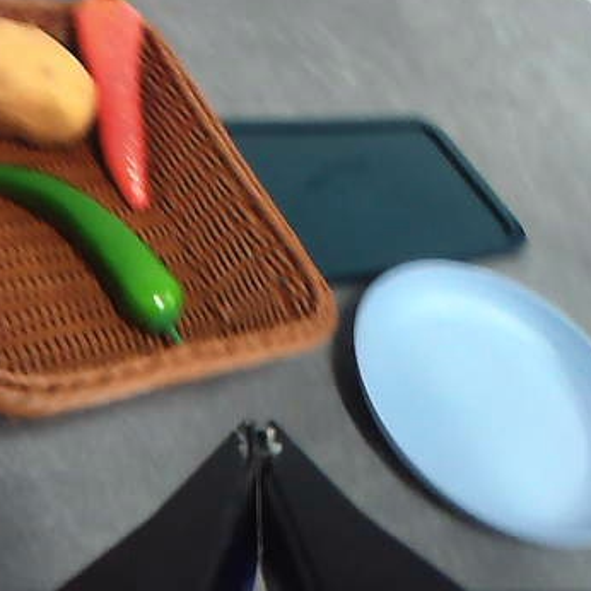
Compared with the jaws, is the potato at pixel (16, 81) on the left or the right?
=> left
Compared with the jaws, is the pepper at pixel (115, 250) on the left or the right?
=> left
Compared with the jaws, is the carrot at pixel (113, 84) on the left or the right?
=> left
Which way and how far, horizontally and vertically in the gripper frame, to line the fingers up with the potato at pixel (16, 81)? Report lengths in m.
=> 0.134m to the left, 0.030m up
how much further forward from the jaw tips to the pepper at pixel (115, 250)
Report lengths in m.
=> approximately 0.272m
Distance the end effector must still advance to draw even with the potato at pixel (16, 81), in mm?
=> approximately 328mm
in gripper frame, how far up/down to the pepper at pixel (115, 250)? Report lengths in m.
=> 0.050m down
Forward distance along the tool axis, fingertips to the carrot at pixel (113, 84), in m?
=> approximately 0.369m
